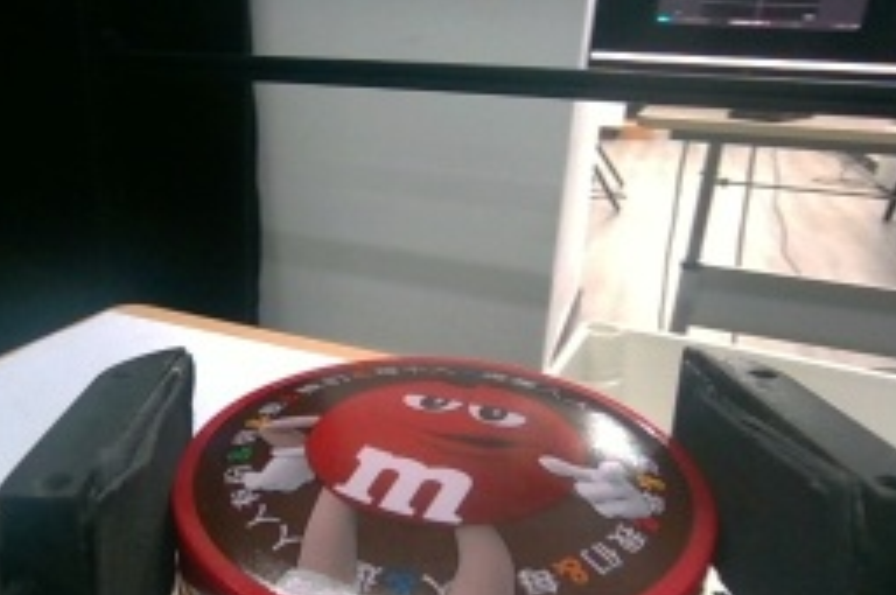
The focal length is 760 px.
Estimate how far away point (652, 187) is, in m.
4.286
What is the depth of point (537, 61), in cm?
157.1
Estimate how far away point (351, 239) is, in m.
1.874
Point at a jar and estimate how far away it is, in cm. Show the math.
Pixel: (446, 526)
Edges: (180, 567), (705, 567)
Size in the image = 705 - 180 = 525 px
Actual size ~ 4.9 cm
Depth = focal length * actual size / size in the image = 760 * 4.9 / 525 = 7.1 cm
